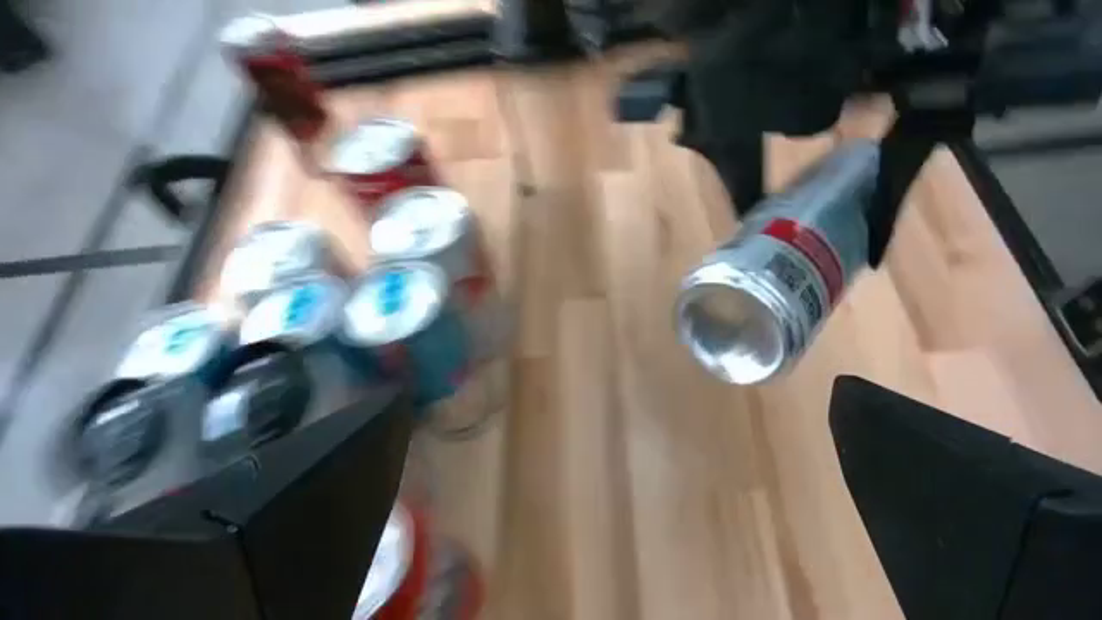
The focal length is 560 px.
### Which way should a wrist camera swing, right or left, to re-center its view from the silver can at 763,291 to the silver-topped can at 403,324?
left

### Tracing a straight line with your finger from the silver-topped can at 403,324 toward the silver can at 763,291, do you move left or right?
right

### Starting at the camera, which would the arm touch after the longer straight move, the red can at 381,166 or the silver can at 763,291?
the red can

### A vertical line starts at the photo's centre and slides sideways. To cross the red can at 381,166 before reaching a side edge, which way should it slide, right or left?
left

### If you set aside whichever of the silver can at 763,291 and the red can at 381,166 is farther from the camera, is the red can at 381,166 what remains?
no

